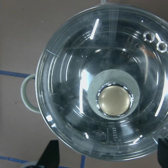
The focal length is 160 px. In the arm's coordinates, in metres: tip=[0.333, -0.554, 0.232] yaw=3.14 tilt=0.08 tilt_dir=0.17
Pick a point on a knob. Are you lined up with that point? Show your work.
Knob: pixel (114, 102)
Going straight down, the gripper lands at: (107, 96)
Gap right in the image: about 0.008 m
Gap up in the image: about 0.032 m (measured in the arm's xy plane; from this camera angle, the point appears below the landing spot)
Image right, in the arm's axes = (cos(yaw), sin(yaw)) = (cos(3.14), sin(3.14)) = (-1.000, 0.002)
Image up, in the arm's axes = (-sin(yaw), cos(yaw)) = (-0.002, -1.000)
Move = gap right * image right + gap up * image up = 0.008 * (-1.000, 0.002) + 0.032 * (-0.002, -1.000) = (-0.008, -0.032) m
New position = tip + move = (0.333, -0.554) + (-0.008, -0.032) = (0.325, -0.586) m
Distance to move = sqrt((-0.008)^2 + (-0.032)^2) = 0.033 m
Lined up (within 0.02 m)? 0.033 >= 0.02, so no
